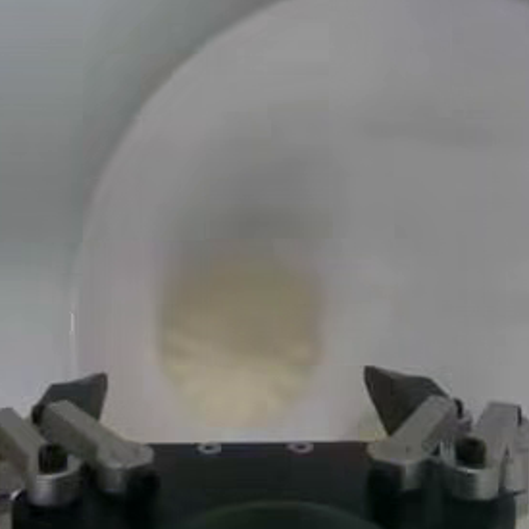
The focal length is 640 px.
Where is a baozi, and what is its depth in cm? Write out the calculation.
Position in the image: (243, 331)
Opposite edges: (240, 256), (240, 424)
Size in the image = 424 - 256 = 168 px
Real size: about 8.4 cm
Distance from the camera = focal length * real size / size in the image = 640 * 8.4 / 168 = 32.0 cm
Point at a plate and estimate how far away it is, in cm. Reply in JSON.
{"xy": [456, 164], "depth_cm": 31.3}
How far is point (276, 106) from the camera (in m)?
0.30
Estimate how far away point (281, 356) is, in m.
0.32
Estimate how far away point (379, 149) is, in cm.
30.8
